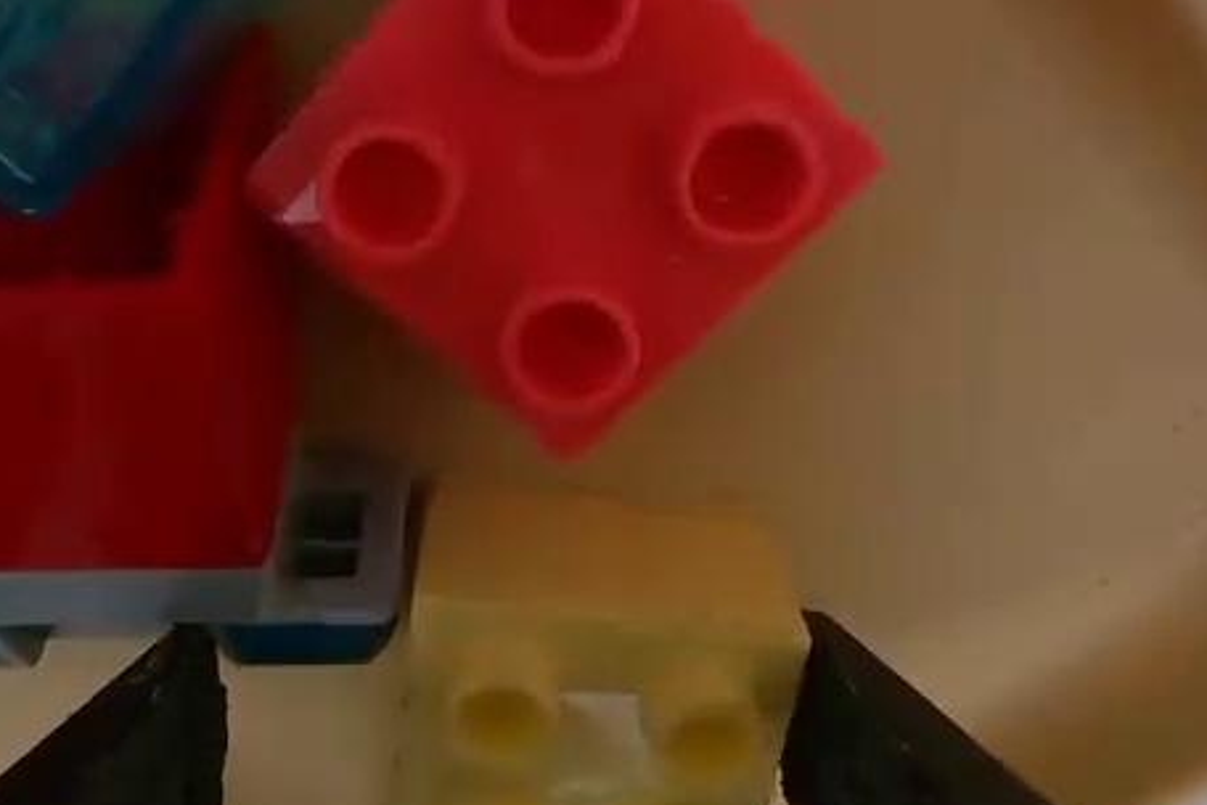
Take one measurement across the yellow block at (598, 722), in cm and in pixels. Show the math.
Physical span ≈ 3.2 cm
Edge pixels: (406, 704), (785, 741)
Span in the image = √((785 - 406)² + (741 - 704)²) = 381 px
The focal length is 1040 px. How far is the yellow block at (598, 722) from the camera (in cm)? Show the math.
Depth = focal length · physical span / span in the image = 1040 · 3.2 / 381 = 8.7 cm
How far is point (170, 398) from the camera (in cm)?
6.6
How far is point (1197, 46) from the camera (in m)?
0.082
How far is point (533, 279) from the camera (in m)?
0.073
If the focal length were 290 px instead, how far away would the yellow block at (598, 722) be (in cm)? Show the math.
Depth = focal length · physical span / span in the image = 290 · 3.2 / 381 = 2.4 cm
